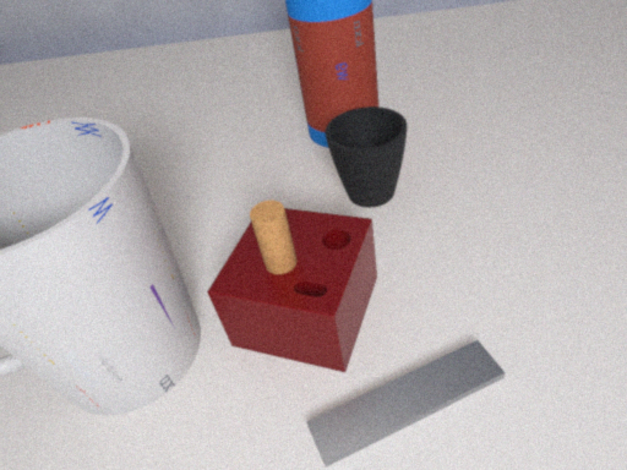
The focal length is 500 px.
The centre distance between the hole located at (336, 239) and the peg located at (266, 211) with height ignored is 3 cm.
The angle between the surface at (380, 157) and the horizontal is 84 deg.
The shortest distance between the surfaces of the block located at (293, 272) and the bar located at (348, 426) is 2 cm.
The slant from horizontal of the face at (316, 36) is 90 deg.
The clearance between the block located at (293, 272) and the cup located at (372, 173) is 5 cm.
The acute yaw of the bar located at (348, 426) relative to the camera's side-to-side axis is 23 deg.
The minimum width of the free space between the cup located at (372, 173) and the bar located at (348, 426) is 12 cm.
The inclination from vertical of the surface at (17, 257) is 2 deg.
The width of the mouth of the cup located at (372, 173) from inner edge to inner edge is 5 cm.
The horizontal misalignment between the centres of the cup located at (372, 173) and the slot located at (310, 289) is 14 cm.
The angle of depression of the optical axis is 43 deg.
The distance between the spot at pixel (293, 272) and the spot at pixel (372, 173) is 11 cm.
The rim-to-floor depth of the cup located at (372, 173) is 5 cm.
